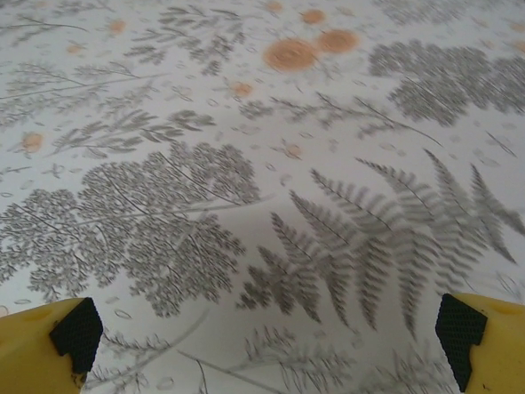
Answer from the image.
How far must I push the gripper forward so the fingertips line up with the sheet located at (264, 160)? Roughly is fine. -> 0.13m
